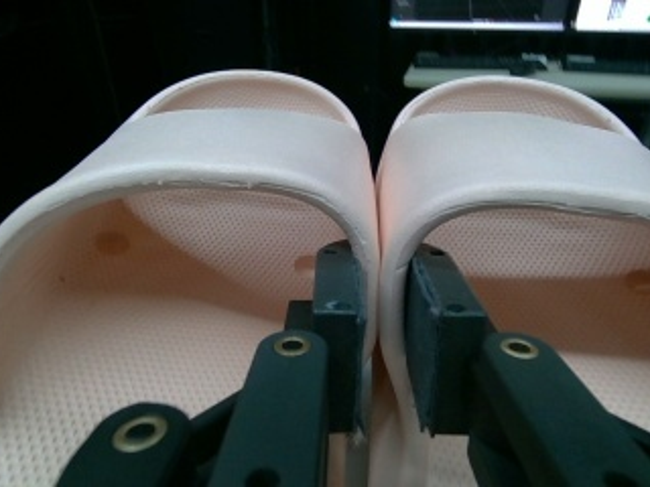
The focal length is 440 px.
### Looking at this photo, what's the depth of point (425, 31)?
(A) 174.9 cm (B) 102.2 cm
A

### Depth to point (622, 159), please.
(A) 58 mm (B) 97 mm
B

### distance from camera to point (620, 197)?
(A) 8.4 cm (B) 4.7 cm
A

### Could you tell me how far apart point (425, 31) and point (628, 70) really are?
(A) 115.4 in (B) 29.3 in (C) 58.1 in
B

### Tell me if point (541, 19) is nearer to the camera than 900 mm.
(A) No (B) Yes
A

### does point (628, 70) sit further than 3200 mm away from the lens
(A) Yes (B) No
B

